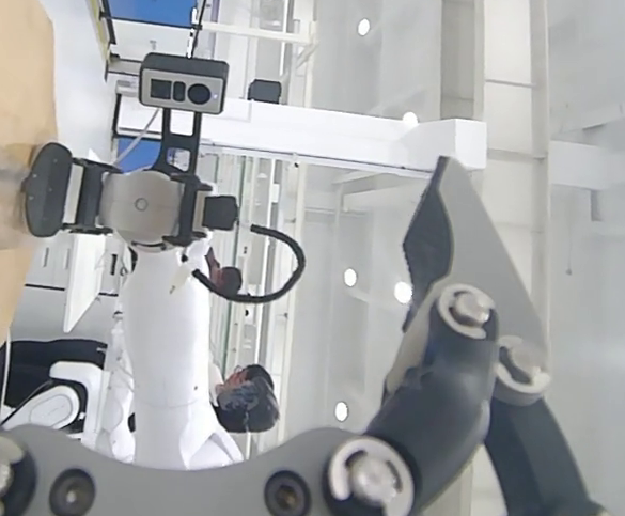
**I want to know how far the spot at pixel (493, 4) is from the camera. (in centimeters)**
roughly 565 cm

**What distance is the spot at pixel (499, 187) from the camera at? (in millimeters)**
roughly 6297 mm

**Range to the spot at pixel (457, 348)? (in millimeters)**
roughly 87 mm

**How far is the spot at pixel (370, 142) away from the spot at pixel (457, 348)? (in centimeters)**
roughly 626 cm

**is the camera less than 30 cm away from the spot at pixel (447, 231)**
yes

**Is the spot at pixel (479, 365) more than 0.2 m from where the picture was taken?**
no

